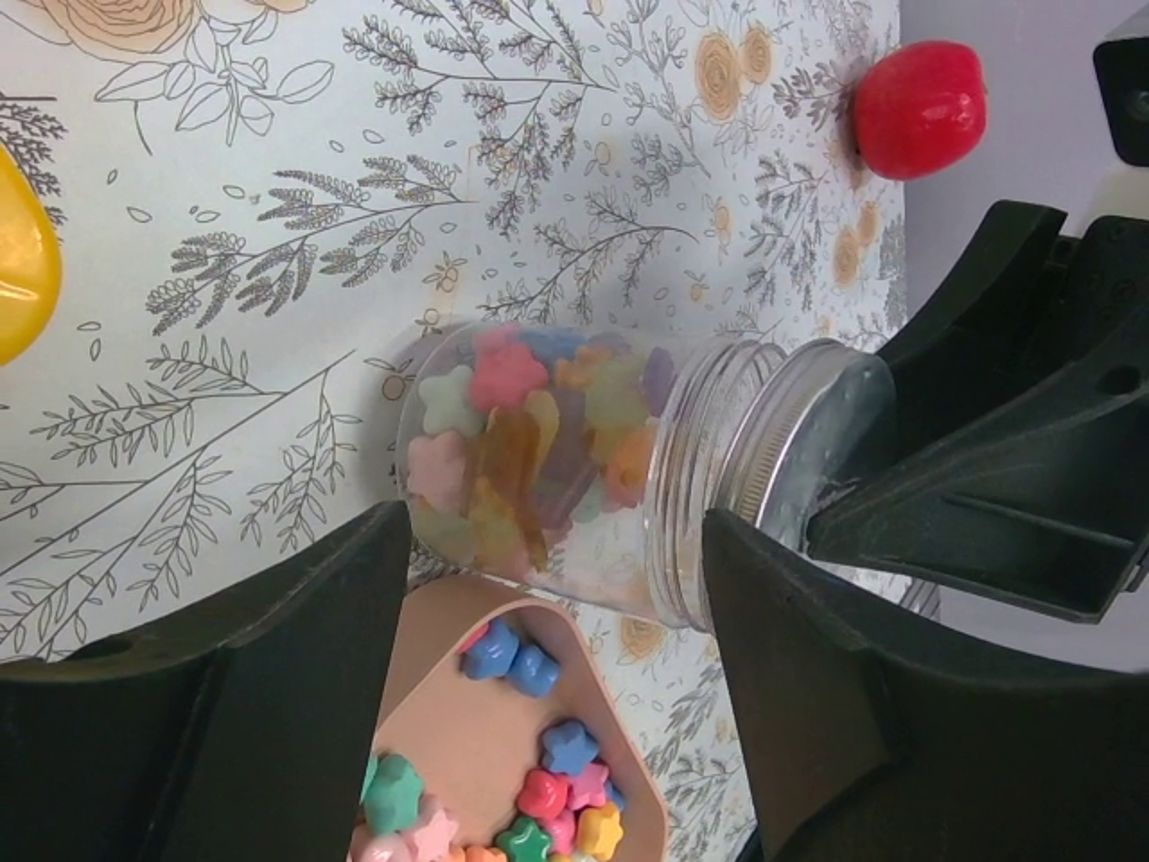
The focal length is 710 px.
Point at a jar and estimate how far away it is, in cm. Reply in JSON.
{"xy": [564, 457], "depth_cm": 18.1}
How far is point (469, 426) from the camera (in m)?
0.20
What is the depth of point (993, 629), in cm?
71.0
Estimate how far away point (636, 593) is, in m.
0.18
